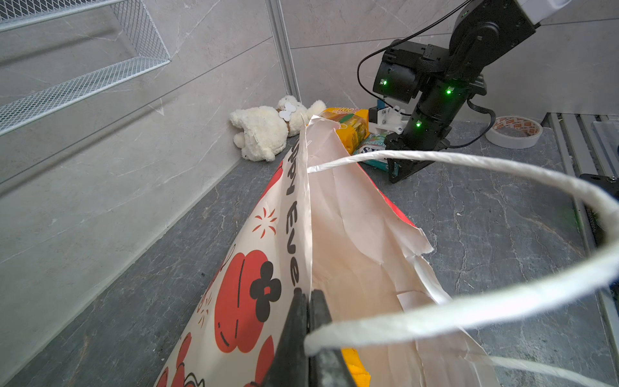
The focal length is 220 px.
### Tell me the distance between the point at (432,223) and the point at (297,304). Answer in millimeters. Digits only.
373

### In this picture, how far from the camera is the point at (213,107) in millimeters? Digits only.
579

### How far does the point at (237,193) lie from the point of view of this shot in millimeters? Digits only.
547

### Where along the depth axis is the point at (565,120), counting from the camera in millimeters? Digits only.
487

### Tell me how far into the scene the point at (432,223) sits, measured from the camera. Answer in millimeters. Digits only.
382

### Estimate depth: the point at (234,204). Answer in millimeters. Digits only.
518

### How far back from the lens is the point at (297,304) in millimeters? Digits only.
84

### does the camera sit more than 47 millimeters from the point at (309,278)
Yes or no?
yes

